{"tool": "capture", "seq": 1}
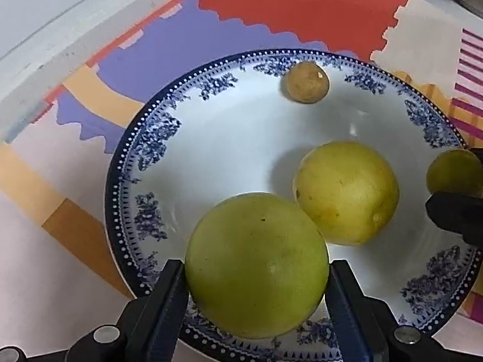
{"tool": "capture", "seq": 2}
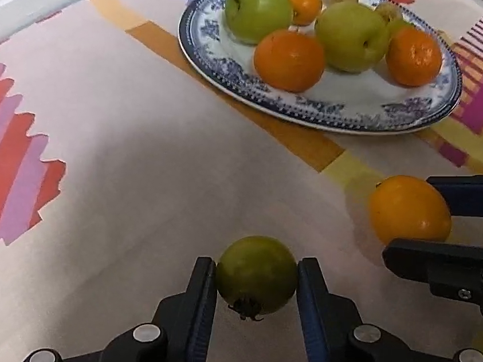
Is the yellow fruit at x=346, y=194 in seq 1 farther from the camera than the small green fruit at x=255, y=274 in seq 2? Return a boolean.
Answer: true
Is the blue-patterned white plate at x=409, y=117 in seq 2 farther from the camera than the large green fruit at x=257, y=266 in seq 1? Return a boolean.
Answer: true
